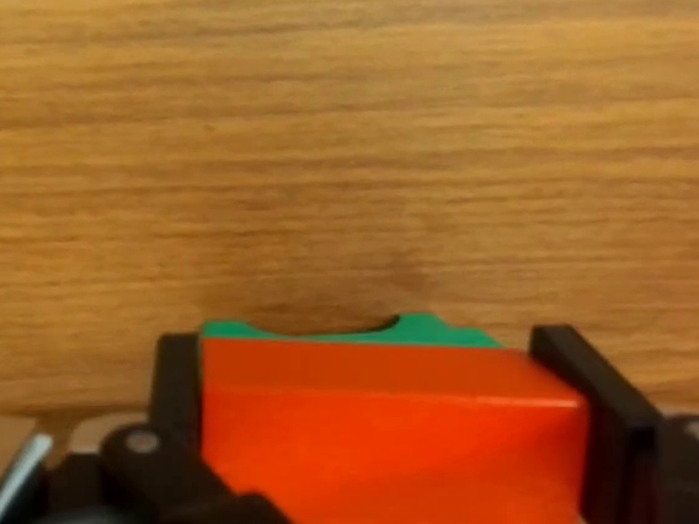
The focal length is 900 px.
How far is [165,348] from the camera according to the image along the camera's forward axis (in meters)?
0.149

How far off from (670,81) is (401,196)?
2.80 inches

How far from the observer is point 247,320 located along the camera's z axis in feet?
0.754

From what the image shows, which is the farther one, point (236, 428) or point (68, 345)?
point (68, 345)

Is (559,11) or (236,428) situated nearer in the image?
(236,428)

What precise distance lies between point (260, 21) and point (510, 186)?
2.94 inches

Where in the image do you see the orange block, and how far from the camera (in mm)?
(395, 465), 143 mm

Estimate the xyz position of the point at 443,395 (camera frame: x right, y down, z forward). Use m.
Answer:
(0.014, 0.021, 0.144)

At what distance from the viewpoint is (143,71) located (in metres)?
0.213

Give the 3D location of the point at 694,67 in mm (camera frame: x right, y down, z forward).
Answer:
(84, -48, 237)

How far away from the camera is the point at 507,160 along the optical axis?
0.767 feet

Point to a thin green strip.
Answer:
(433, 333)

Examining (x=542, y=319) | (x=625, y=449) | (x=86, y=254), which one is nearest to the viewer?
(x=625, y=449)

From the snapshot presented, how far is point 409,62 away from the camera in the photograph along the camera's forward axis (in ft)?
0.737

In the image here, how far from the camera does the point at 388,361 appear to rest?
0.157m

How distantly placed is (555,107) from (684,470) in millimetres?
130

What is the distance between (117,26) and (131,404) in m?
0.095

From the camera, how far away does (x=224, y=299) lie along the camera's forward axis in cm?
22.7

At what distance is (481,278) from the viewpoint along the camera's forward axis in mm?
238
